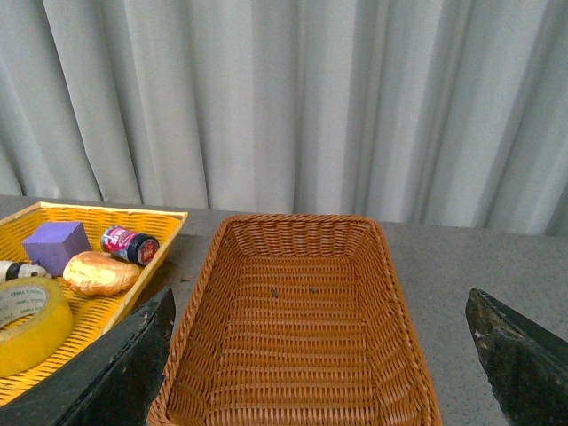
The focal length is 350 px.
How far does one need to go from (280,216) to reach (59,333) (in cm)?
31.9

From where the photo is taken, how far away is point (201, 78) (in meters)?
0.58

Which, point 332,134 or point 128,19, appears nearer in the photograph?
point 128,19

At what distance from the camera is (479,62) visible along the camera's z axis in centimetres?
53.3

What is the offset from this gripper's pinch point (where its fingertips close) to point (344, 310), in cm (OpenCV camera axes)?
(6.8, 9.5, 34.6)

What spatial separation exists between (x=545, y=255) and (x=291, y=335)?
1.477 ft

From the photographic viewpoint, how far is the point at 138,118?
624mm

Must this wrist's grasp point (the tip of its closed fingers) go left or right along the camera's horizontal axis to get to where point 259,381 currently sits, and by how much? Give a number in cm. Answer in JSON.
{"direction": "left", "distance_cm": 3.3}

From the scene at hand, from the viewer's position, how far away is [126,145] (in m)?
0.66

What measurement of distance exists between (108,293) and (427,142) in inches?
21.61

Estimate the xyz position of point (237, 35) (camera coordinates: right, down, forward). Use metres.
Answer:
(-0.069, -0.268, 0.518)

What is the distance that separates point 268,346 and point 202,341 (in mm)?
75

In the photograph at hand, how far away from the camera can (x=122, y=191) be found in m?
0.70

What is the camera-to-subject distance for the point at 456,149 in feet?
2.00

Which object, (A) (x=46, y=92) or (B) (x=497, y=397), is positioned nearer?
(B) (x=497, y=397)

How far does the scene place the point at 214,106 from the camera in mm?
599

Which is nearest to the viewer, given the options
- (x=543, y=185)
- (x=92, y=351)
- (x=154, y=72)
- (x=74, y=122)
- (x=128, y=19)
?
(x=92, y=351)

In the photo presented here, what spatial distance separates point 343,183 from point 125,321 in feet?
1.92

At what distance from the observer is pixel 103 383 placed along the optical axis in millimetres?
66

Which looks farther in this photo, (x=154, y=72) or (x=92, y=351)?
(x=154, y=72)

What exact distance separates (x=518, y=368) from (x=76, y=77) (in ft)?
2.19

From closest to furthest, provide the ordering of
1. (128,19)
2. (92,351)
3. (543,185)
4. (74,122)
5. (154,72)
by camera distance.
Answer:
1. (92,351)
2. (128,19)
3. (154,72)
4. (543,185)
5. (74,122)

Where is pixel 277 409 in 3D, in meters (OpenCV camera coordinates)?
(-0.007, 0.183, 0.334)

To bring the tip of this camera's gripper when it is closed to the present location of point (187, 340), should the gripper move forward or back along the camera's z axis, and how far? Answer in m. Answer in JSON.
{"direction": "forward", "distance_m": 0.242}

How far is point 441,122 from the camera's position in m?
0.60

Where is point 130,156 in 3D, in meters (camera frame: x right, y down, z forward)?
(-0.295, -0.117, 0.675)

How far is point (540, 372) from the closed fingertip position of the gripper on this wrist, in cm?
5.4
